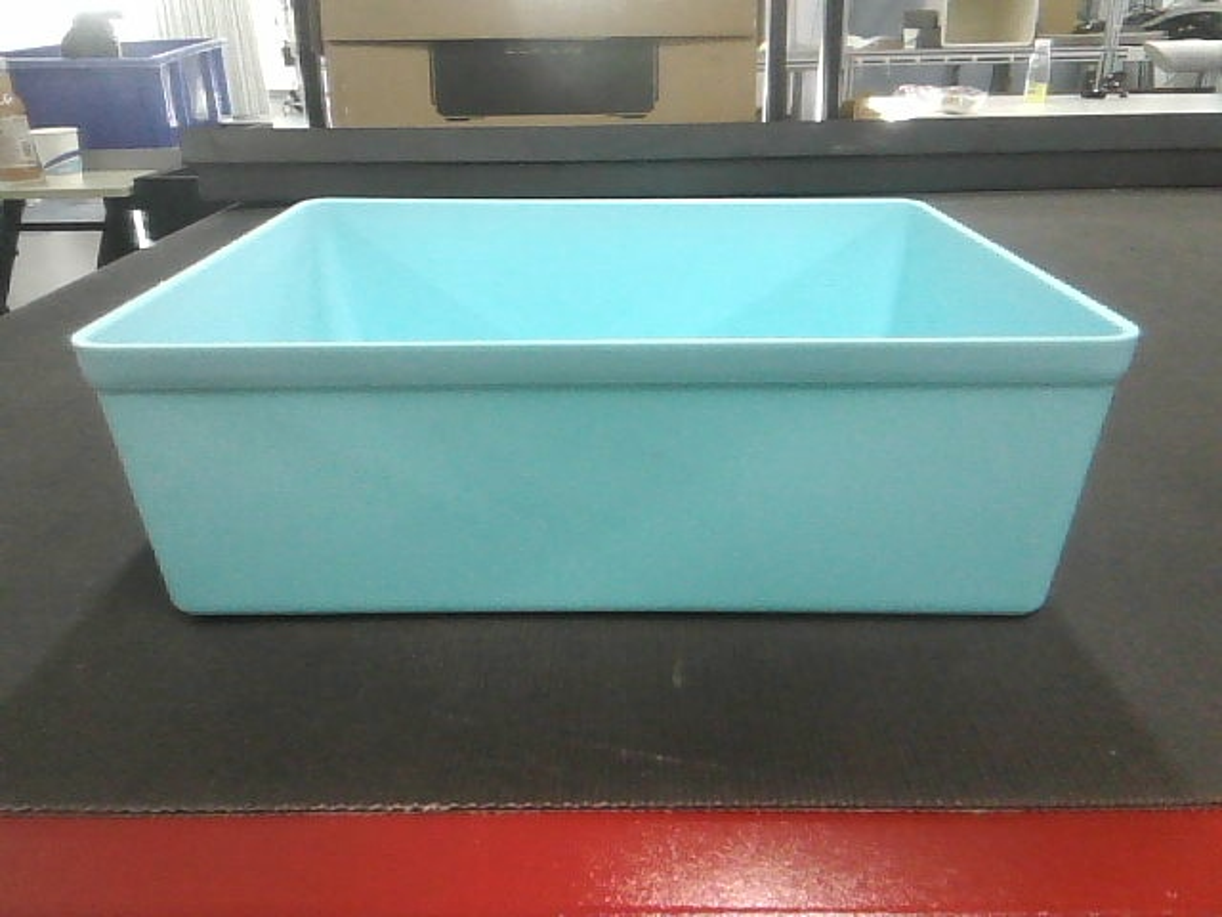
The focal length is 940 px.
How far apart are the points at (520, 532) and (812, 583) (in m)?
0.098
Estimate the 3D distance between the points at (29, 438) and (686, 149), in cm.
75.5
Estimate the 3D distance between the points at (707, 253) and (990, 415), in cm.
24.1
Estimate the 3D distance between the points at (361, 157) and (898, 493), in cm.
92.8
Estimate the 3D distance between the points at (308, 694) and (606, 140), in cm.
87.0
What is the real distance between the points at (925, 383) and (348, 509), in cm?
18.3
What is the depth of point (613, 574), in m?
0.313
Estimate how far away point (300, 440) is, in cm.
29.1
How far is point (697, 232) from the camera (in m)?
0.494
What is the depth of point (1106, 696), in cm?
28.2
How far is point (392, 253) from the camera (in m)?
0.499
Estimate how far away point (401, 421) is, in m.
0.289
